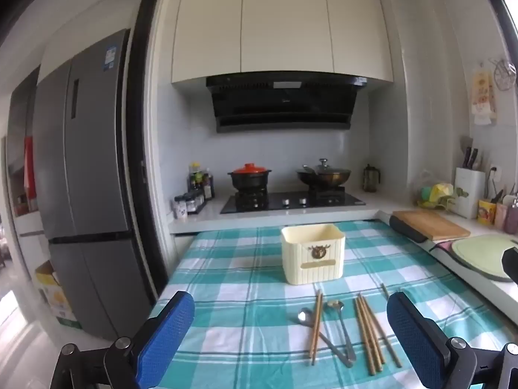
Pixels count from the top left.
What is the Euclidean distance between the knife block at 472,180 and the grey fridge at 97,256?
78.1 inches.
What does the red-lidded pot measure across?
7.8 inches.
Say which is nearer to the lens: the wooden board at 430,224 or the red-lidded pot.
The wooden board.
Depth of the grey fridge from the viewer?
36.0 inches.
